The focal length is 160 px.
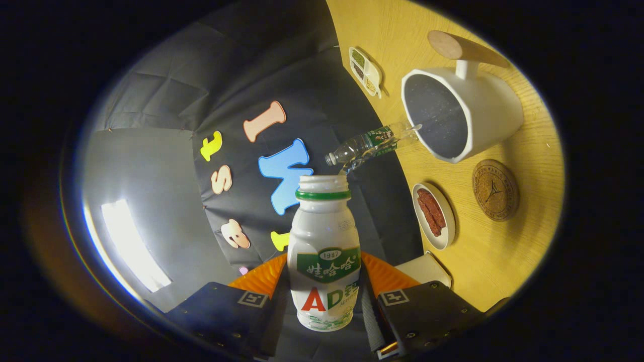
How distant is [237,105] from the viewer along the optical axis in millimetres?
794

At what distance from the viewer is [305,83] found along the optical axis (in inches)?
28.41

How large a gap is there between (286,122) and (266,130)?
12.6cm

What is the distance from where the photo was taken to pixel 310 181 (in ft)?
0.354

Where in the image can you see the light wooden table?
[502,251]

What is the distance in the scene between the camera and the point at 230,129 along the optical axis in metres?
0.862

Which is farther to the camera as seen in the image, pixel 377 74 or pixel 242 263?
pixel 242 263

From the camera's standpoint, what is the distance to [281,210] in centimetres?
82.0

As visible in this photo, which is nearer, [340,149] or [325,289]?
[325,289]

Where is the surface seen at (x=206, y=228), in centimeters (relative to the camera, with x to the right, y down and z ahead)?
(-94.2, 36.5, 100.1)

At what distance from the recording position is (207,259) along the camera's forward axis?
1.041 m

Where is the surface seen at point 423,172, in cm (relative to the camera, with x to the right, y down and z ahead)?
(23.2, -4.2, 34.9)

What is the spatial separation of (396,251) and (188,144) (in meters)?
1.715

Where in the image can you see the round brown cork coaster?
(495, 190)

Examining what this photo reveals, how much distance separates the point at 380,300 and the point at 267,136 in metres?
0.908

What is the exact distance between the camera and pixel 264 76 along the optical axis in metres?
0.695

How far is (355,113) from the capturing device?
0.694 metres

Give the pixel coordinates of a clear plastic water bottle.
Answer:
[370,146]

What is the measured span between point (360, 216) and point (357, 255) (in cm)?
62.3

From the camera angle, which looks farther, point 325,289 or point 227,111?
point 227,111

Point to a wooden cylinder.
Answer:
(465, 49)
